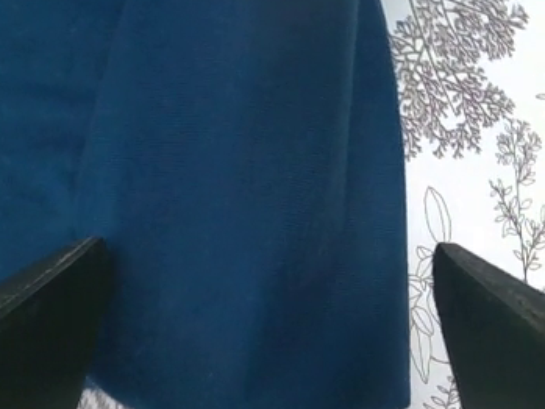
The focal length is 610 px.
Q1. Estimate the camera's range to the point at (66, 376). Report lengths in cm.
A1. Estimated at 12.5 centimeters.

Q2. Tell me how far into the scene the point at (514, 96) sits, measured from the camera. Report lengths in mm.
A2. 212 millimeters.

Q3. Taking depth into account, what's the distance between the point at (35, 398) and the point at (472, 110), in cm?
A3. My estimate is 16.3 centimeters.

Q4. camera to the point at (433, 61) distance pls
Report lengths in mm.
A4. Looks like 206 millimeters.

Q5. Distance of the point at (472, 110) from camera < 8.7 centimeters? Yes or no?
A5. no

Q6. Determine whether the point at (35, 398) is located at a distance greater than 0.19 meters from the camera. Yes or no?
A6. no

